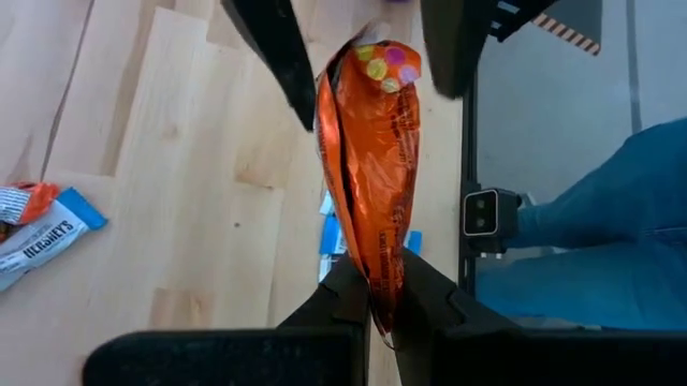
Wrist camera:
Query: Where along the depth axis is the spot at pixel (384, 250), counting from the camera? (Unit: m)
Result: It's 0.077 m away.
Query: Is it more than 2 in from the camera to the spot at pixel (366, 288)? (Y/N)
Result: Y.
